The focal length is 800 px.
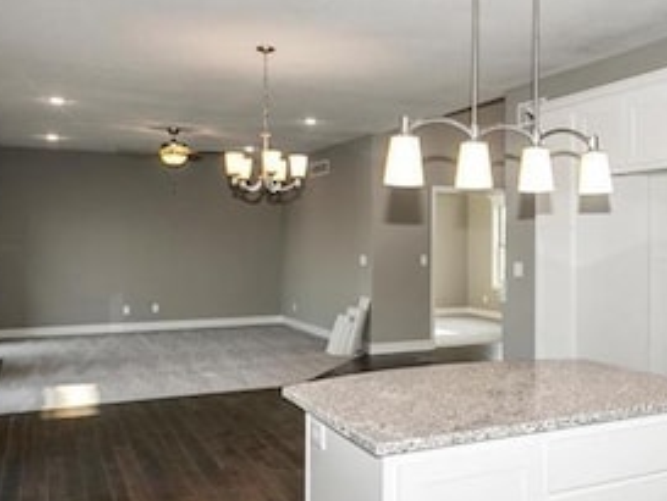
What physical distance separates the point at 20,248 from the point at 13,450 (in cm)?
667

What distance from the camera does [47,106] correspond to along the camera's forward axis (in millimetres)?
8296

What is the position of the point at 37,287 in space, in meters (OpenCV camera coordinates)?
(-4.03, 0.53, 12.11)

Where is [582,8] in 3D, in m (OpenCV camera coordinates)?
(1.42, -1.38, 4.41)

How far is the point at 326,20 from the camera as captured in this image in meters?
4.90

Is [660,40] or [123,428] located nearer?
[660,40]

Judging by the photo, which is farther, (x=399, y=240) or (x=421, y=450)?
(x=399, y=240)

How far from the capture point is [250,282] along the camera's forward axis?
13072 millimetres

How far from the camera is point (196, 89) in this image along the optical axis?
282 inches

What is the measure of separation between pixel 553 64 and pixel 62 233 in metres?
8.40

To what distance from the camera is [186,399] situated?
7.39 m

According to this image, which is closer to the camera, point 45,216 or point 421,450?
point 421,450

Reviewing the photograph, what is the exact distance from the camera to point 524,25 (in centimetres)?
481

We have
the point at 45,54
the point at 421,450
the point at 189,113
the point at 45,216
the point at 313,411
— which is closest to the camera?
the point at 421,450

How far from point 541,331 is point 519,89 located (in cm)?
229

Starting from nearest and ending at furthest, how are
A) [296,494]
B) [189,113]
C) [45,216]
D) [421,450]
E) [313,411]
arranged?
[421,450] → [313,411] → [296,494] → [189,113] → [45,216]

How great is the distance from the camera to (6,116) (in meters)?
9.01

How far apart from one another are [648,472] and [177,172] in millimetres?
10950

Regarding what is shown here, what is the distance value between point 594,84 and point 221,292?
8.31 meters

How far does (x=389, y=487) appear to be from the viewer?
2.01m

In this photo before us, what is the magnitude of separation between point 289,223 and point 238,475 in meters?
8.04

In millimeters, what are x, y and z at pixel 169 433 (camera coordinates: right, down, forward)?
(-1162, 1353, 6162)

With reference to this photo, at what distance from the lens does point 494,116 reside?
8.06 m
